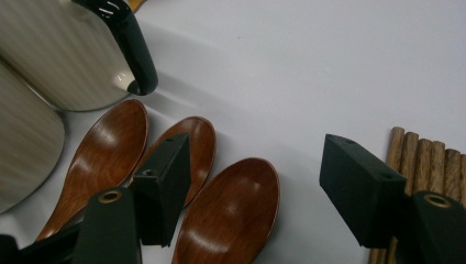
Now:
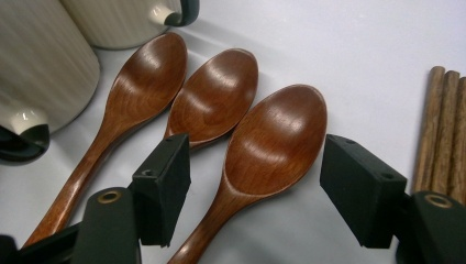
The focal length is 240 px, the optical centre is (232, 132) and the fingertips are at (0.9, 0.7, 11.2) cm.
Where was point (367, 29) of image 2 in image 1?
[332, 83]
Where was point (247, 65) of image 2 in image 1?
[205, 134]
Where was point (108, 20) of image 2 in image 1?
[71, 90]
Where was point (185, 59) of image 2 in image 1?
[145, 127]
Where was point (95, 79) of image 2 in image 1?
[60, 144]
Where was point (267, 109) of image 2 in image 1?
[223, 183]
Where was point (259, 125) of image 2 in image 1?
[215, 199]
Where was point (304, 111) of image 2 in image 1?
[259, 186]
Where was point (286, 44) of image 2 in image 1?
[251, 102]
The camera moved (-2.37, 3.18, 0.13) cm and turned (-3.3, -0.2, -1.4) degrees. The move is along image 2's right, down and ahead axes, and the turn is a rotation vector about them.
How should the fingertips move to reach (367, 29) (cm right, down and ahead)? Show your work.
In image 1: (332, 83)
Lens distortion: small
With the camera's turn undone = (332, 83) rotated by (3.3, 0.2, 1.4) degrees = (336, 71)
Shift in y = 71 - 29 = 42 px
Pixels from centre = 71 - 132 = -61 px
Depth = (focal length * move down - pixels from centre * move ahead) / shift = (240 * 3.18 - (-61) * 0.13) / 42 = (763.2 - (-7.93)) / 42 = 771.13 / 42 = 18.4 cm
Right of the camera ≈ 10.5 cm
Down from the camera ≈ -8.0 cm
From the fingertips = (right, down, depth) - fingertips = (10.5, -8.0, 18.4) - (0.9, 0.7, 11.2) = (9.6, -8.7, 7.2) cm
Between the fingers? no
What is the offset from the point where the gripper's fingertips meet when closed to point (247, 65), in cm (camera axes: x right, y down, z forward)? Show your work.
In image 1: (205, 134)
Lens distortion: small
With the camera's turn undone = (205, 134) rotated by (3.3, 0.2, 1.4) degrees = (206, 120)
Shift in y = 120 - 65 = 55 px
Pixels from centre = 120 - 132 = -12 px
Depth = (focal length * move down - pixels from centre * move ahead) / shift = (240 * 3.18 - (-12) * 0.13) / 55 = (763.2 - (-1.56)) / 55 = 764.76 / 55 = 13.9 cm
Right of the camera = (x - centre x) * depth / focal length = (247 - 232) * 13.9 / 240 = 0.9 cm
Down from the camera = (y - centre y) * depth / focal length = (65 - 132) * 13.9 / 240 = -3.9 cm
From the fingertips = (right, down, depth) - fingertips = (0.9, -3.9, 13.9) - (0.9, 0.7, 11.2) = (0.0, -4.6, 2.7) cm
Between the fingers? no
